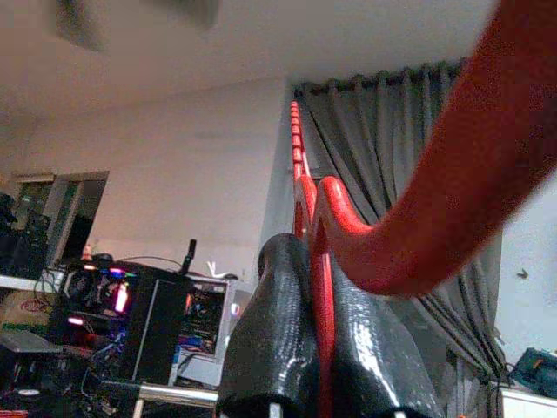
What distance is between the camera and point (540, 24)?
0.048 meters

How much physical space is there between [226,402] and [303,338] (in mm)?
16

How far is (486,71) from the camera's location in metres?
0.049

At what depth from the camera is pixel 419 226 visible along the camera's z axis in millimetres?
51

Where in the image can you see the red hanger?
(326, 219)

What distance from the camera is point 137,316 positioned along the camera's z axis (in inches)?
39.61

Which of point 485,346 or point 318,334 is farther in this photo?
point 485,346

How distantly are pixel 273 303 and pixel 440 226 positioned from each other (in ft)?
0.108

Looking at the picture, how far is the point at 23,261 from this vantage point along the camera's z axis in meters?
1.054

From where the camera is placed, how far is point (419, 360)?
0.205ft

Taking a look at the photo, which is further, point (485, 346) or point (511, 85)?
point (485, 346)

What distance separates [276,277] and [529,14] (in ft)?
0.196

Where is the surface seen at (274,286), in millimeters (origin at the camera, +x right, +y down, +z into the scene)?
(-1, 14, 70)

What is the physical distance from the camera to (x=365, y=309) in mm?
65

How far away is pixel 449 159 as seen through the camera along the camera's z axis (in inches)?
1.99

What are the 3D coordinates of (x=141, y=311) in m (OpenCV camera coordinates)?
(-0.404, 0.279, 1.018)

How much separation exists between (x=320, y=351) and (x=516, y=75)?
5.2cm
